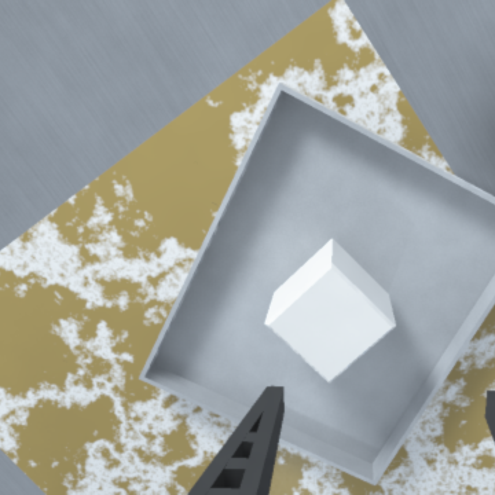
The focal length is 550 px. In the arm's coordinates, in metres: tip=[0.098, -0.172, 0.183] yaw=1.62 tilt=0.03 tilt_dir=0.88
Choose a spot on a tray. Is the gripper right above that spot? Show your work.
Tray: pixel (387, 234)
Where the gripper would land: (361, 242)
Offset right in the image: about 0.013 m
Offset up in the image: about 0.004 m
Image right, in the arm's axes = (cos(yaw), sin(yaw)) = (cos(1.62), sin(1.62)) = (-0.049, 0.999)
Image up, in the arm's axes = (-sin(yaw), cos(yaw)) = (-0.999, -0.049)
Move = offset right * image right + offset up * image up = 0.013 * (-0.049, 0.999) + 0.004 * (-0.999, -0.049) = (-0.005, 0.013) m
Goal = tip + move = (0.098, -0.172) + (-0.005, 0.013) = (0.093, -0.159) m
Distance to move = sqrt((-0.005)^2 + 0.013^2) = 0.014 m
Lined up (within 0.02 m)? 0.014 < 0.02, so yes
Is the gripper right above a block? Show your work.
Block: pixel (330, 311)
Where the gripper would land: (361, 242)
Offset right in the image: about -0.015 m
Offset up in the image: about -0.020 m
Image right, in the arm's axes = (cos(yaw), sin(yaw)) = (cos(1.62), sin(1.62)) = (-0.049, 0.999)
Image up, in the arm's axes = (-sin(yaw), cos(yaw)) = (-0.999, -0.049)
Move = offset right * image right + offset up * image up = -0.015 * (-0.049, 0.999) + (-0.020) * (-0.999, -0.049) = (0.021, -0.014) m
Goal = tip + move = (0.098, -0.172) + (0.021, -0.014) = (0.119, -0.186) m
Distance to move = sqrt(0.021^2 + (-0.014)^2) = 0.025 m
Lined up (within 0.02 m)? 0.025 >= 0.02, so no
